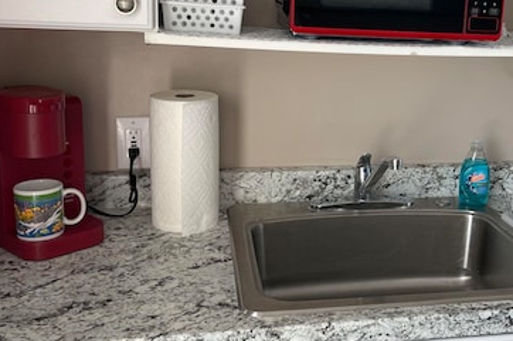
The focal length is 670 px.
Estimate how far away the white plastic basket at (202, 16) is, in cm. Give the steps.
Opposite edges: (161, 14), (243, 21)
Actual span ~ 15.7 cm
Span in the image = sqrt((243 - 161)**2 + (21 - 14)**2) = 82 px
Distance from the camera = focal length * actual span / span in the image = 670 * 15.7 / 82 = 128.3 cm
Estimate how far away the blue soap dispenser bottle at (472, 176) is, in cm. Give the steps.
Opposite edges: (476, 142), (473, 209)
Actual span ~ 16.3 cm
Span in the image = sqrt((476 - 473)**2 + (209 - 142)**2) = 67 px
Distance from the camera = focal length * actual span / span in the image = 670 * 16.3 / 67 = 163.0 cm
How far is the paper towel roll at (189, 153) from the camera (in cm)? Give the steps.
Opposite edges: (184, 89), (184, 235)
Actual span ~ 30.7 cm
Span in the image = 235 - 89 = 146 px
Distance from the camera = focal length * actual span / span in the image = 670 * 30.7 / 146 = 140.9 cm
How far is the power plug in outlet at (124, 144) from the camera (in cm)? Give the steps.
Opposite edges: (137, 116), (138, 169)
Actual span ~ 12.0 cm
Span in the image = sqrt((138 - 137)**2 + (169 - 116)**2) = 53 px
Distance from the camera = focal length * actual span / span in the image = 670 * 12.0 / 53 = 151.7 cm
